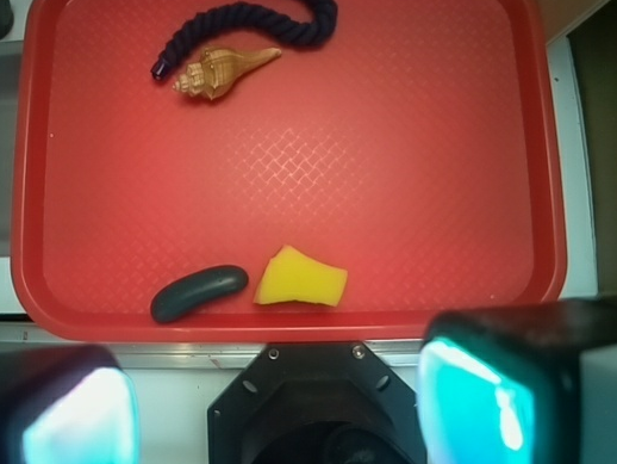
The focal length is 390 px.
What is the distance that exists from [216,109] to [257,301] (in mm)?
162

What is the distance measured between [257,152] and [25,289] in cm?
21.2

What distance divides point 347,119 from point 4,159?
0.981 feet

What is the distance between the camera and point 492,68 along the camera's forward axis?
1.135 feet

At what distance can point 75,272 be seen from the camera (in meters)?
0.301

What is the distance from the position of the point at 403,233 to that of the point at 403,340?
0.085 m

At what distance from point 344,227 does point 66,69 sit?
273 mm

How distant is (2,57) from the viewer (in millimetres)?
318

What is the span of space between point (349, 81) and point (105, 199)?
22.7cm

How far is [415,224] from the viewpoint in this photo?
0.329 metres

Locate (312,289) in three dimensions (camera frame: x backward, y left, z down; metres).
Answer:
(-0.303, -0.003, 0.044)

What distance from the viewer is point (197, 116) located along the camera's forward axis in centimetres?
32.2

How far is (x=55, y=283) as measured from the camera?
29.8cm

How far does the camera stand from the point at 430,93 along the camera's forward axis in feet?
1.115

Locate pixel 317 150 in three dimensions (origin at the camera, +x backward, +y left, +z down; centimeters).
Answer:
(-32.8, -0.8, -6.7)

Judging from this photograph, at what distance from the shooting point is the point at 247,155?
0.323 m

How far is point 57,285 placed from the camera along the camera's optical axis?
0.298m

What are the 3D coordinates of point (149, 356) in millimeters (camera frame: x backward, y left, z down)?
(-306, 128, 100)
